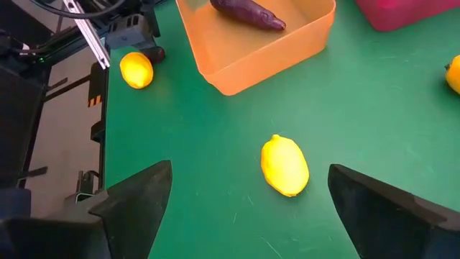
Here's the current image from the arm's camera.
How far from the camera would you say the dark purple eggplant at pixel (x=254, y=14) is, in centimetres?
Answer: approx. 36.9 centimetres
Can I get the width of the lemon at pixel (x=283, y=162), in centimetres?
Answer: approx. 6.1 centimetres
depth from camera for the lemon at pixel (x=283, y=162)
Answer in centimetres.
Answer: approx. 24.6 centimetres
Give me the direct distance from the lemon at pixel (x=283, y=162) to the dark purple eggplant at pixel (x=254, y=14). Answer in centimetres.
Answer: approx. 25.2 centimetres
